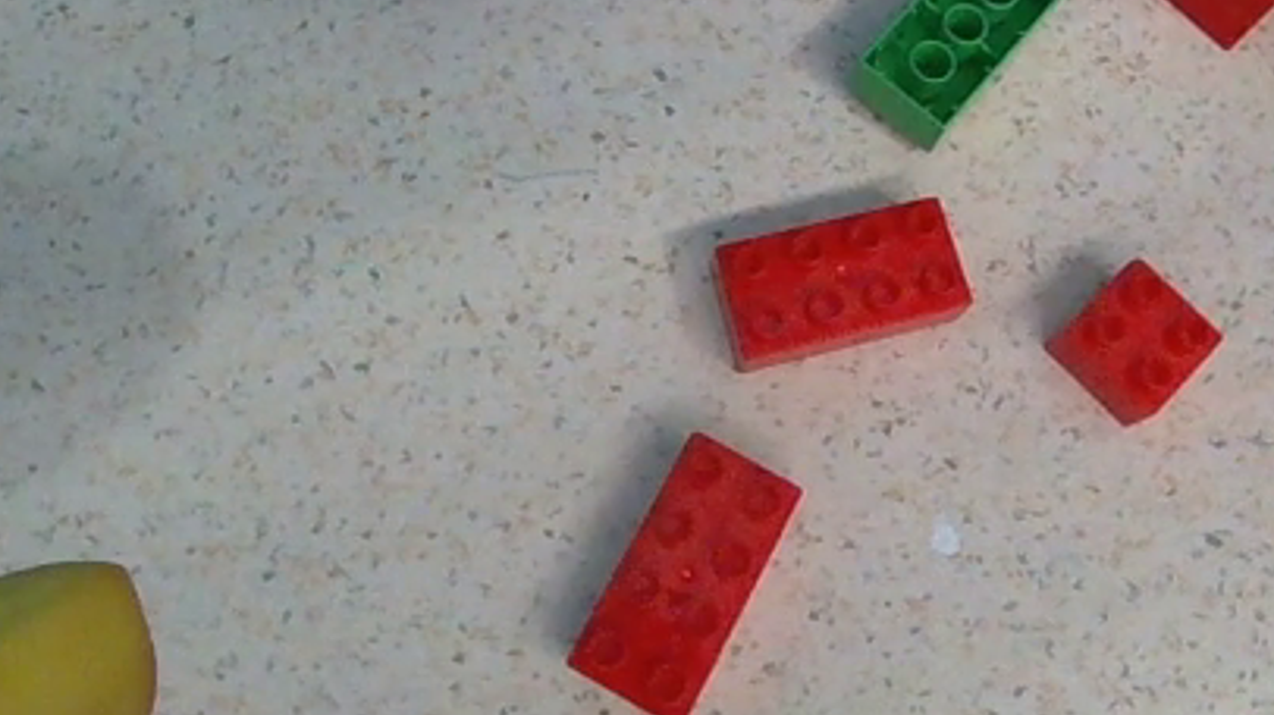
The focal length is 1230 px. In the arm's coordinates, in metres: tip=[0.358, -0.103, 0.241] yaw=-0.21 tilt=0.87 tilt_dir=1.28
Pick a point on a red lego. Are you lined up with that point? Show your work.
Red lego: at (657, 628)
Going straight down, the gripper lands at: (660, 671)
Offset right in the image ≈ -0.001 m
Offset up in the image ≈ 0.009 m
Image right, in the arm's axes = (cos(yaw), sin(yaw)) = (cos(-0.21), sin(-0.21)) = (0.978, -0.208)
Image up, in the arm's axes = (-sin(yaw), cos(yaw)) = (0.208, 0.978)
Move = offset right × image right + offset up × image up = -0.001 × (0.978, -0.208) + 0.009 × (0.208, 0.978) = (0.001, 0.009) m
Goal = tip + move = (0.358, -0.103) + (0.001, 0.009) = (0.359, -0.094) m
Length of the move = √(0.001² + 0.009²) = 0.009 m
Lined up (within 0.02 m)? 0.009 < 0.02, so yes
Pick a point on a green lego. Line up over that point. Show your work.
Green lego: at (958, 32)
Going straight down, the gripper lands at: (660, 671)
Offset right in the image ≈ 0.082 m
Offset up in the image ≈ 0.176 m
Image right, in the arm's axes = (cos(yaw), sin(yaw)) = (cos(-0.21), sin(-0.21)) = (0.978, -0.208)
Image up, in the arm's axes = (-sin(yaw), cos(yaw)) = (0.208, 0.978)
Move = offset right × image right + offset up × image up = 0.082 × (0.978, -0.208) + 0.176 × (0.208, 0.978) = (0.117, 0.155) m
Goal = tip + move = (0.358, -0.103) + (0.117, 0.155) = (0.475, 0.052) m
Length of the move = √(0.117² + 0.155²) = 0.194 m
Lined up before moving (within 0.02 m)? 0.194 ≥ 0.02, so no
